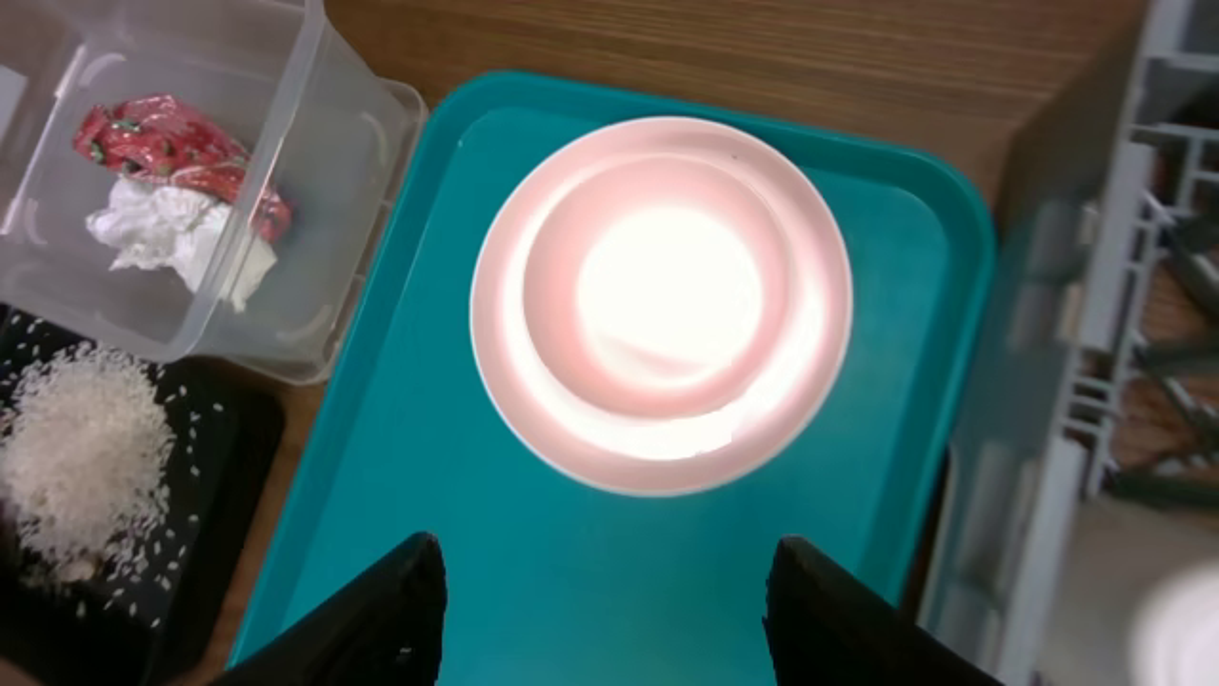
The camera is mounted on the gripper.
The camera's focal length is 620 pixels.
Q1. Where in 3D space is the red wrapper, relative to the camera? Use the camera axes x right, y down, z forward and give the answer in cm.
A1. (-27.9, -12.5, 37.5)

